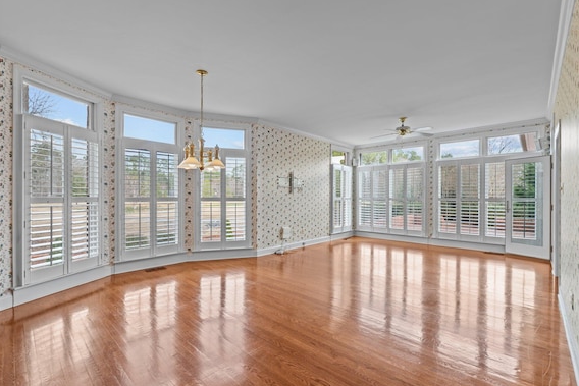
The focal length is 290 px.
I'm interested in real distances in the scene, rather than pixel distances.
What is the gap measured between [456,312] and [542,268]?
119 inches

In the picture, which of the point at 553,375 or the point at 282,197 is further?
the point at 282,197

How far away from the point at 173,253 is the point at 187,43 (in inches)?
142

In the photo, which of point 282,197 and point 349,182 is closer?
point 282,197

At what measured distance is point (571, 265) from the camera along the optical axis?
2392mm

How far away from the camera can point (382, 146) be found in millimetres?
8167

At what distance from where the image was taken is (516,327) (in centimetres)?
262

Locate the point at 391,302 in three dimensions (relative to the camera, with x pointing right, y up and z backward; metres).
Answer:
(1.20, -1.28, -3.26)

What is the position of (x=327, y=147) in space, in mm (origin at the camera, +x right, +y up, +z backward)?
(1065, 1258, -7843)

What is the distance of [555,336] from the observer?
2434mm

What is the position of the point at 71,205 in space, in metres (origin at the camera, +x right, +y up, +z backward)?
(-2.90, -0.17, -3.91)

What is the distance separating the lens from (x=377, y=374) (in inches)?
77.4

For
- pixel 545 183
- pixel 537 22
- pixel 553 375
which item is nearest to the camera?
pixel 553 375

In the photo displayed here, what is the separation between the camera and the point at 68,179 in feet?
12.7

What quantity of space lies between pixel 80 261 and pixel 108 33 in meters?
2.98

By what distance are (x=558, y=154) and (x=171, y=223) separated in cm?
605

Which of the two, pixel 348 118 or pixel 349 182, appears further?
pixel 349 182

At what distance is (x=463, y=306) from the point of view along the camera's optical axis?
3.15 m

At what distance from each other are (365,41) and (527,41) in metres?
1.61

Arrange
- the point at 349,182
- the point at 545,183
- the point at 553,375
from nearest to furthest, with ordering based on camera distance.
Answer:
the point at 553,375, the point at 545,183, the point at 349,182

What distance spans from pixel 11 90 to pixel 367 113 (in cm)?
505

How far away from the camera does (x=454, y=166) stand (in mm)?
6782

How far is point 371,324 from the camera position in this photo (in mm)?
2725
